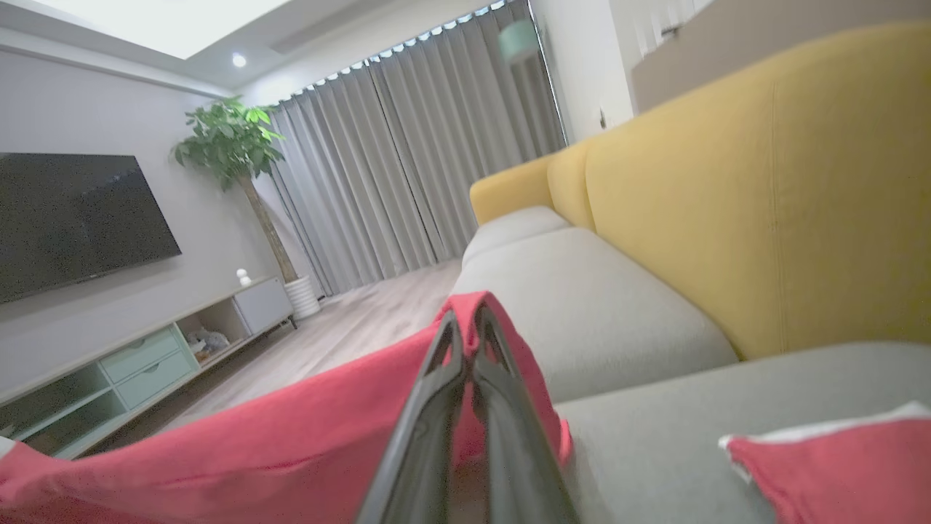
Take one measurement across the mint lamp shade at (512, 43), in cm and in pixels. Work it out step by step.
Physical span ≈ 28.9 cm
Edge pixels: (499, 48), (536, 35)
Apparent span = √((536 − 499)² + (48 − 35)²) = 39 px
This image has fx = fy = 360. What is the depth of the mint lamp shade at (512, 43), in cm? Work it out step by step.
Depth = focal length × physical span / apparent span = 360 × 28.9 / 39 = 266.8 cm
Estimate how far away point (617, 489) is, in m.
0.280
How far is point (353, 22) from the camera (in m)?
3.112
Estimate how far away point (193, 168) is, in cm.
283.3
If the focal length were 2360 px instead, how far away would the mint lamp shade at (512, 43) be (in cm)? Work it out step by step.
Depth = focal length × physical span / apparent span = 2360 × 28.9 / 39 = 1748.8 cm
